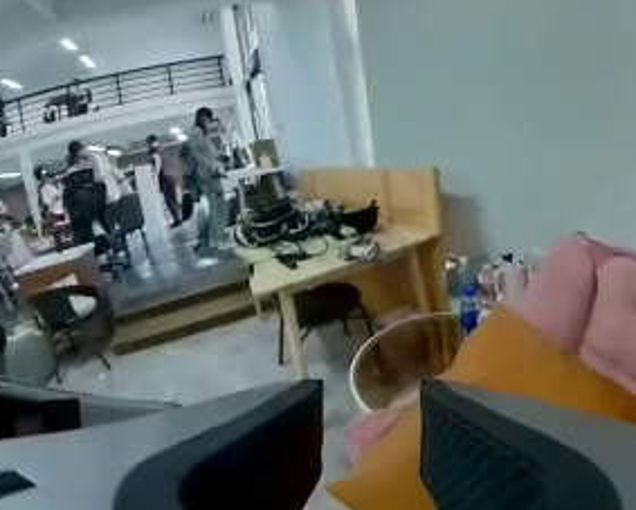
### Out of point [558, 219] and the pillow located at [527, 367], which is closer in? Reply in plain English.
Out of point [558, 219] and the pillow located at [527, 367], closest to the camera is the pillow located at [527, 367].

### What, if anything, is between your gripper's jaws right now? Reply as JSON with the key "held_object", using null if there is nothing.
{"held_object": null}

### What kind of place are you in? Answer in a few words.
A large indoor workspace

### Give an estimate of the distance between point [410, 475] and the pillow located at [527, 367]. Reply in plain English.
From point [410, 475] to the pillow located at [527, 367] it is 292 millimetres.

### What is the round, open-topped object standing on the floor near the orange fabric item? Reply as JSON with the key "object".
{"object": "bin or basket"}

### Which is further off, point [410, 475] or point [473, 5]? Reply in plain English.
Between point [410, 475] and point [473, 5], the greater distance from the camera belongs to point [473, 5].

